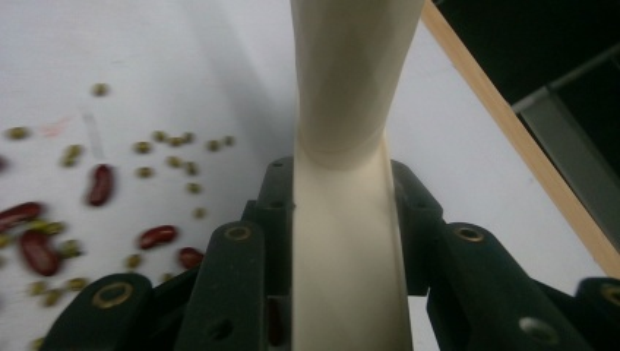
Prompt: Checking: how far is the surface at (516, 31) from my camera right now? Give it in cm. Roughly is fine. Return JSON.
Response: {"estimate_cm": 135}

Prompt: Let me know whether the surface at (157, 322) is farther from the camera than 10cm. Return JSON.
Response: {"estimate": false}

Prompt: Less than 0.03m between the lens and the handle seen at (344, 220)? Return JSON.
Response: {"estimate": false}

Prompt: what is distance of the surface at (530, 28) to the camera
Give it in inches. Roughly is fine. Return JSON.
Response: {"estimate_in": 52}

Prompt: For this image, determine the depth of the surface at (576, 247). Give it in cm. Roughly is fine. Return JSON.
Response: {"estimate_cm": 26}

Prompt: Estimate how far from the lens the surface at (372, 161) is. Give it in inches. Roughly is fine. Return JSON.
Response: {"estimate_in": 4}

